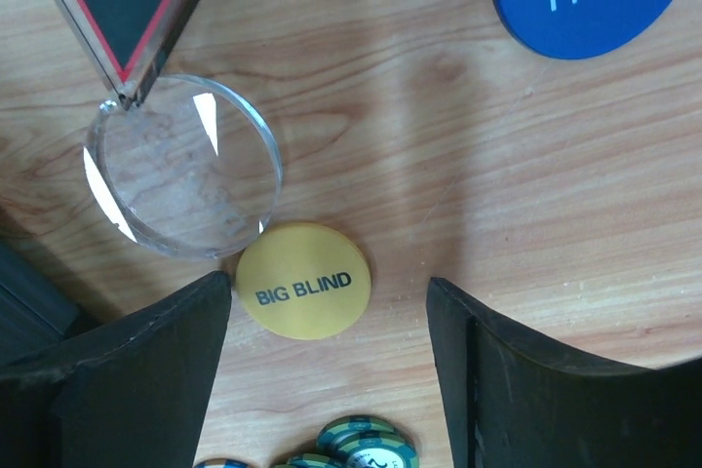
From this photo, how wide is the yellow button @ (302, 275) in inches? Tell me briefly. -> The yellow button @ (302, 275) measures 1.9 inches across.
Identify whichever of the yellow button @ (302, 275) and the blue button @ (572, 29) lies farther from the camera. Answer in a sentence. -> Between the blue button @ (572, 29) and the yellow button @ (302, 275), the one that lies farther from the camera is the yellow button.
